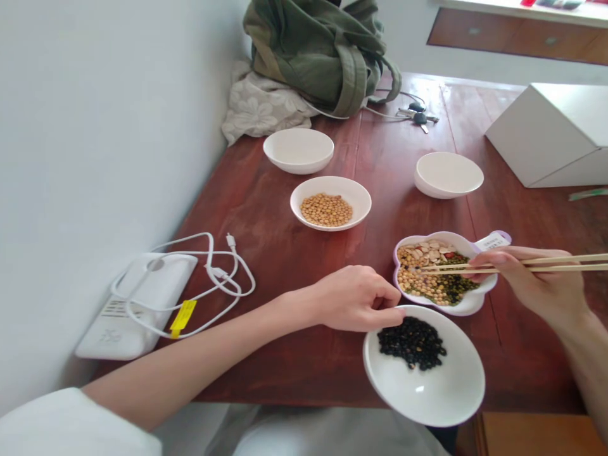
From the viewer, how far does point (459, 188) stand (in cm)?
27.9

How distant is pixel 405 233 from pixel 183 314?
0.329 metres

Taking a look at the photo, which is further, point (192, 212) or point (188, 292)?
point (192, 212)

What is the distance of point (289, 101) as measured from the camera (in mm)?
408

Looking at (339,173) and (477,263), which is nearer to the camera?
(477,263)

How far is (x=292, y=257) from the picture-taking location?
0.319 metres

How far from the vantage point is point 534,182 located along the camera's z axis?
291mm

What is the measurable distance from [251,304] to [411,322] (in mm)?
211

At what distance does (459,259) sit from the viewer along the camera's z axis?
0.258 meters

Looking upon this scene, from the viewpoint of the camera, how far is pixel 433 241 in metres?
0.277

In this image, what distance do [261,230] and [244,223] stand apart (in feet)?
0.106

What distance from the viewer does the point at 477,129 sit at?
0.406 meters

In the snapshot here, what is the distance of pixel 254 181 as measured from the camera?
1.302 feet

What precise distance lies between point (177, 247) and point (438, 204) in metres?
0.443

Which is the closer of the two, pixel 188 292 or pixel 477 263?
pixel 477 263

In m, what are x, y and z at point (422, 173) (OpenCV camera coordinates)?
(0.194, -0.121, 0.295)

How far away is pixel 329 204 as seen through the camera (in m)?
0.336

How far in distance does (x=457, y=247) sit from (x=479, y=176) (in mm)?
168

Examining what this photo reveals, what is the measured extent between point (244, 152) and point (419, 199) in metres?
0.368

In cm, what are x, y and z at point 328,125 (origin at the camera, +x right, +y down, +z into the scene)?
(5.4, -30.9, 45.0)

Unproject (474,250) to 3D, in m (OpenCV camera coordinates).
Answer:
(0.244, 0.044, 0.243)
